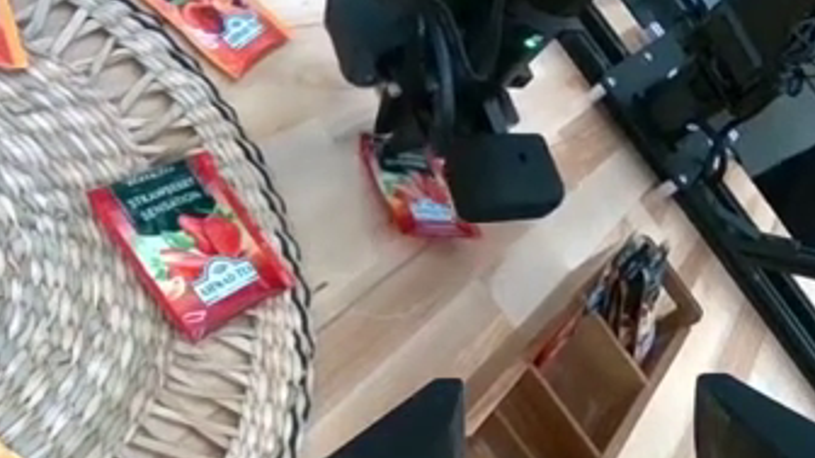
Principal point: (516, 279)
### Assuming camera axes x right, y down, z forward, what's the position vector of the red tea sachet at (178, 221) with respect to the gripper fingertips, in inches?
(-6.2, -1.7, 9.1)

